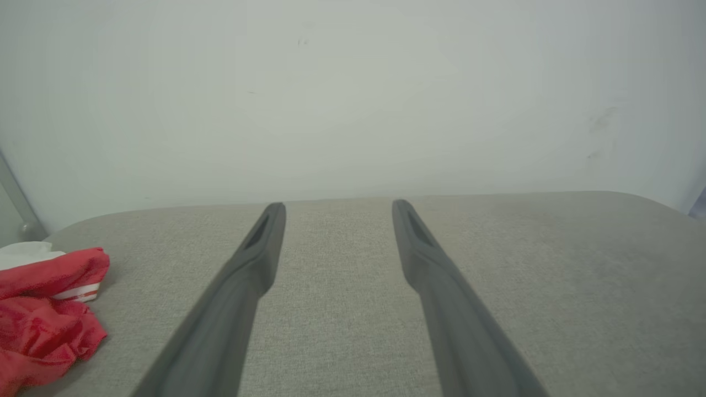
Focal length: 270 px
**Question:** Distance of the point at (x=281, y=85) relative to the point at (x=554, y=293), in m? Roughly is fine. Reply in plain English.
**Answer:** Approximately 0.54 metres.

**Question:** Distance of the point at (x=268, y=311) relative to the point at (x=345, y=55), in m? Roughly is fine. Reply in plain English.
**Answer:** Approximately 0.48 metres.

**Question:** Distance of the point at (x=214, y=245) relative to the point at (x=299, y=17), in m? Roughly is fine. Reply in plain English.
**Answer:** Approximately 0.43 metres.

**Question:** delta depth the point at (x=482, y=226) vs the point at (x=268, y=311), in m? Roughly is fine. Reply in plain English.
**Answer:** Estimated 0.14 metres.

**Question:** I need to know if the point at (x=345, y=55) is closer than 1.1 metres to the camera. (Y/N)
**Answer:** Y

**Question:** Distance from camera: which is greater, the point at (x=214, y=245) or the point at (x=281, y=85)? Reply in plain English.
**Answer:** The point at (x=281, y=85) is the farther one.

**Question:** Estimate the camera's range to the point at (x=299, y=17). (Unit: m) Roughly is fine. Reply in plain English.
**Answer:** It's about 0.50 metres away.

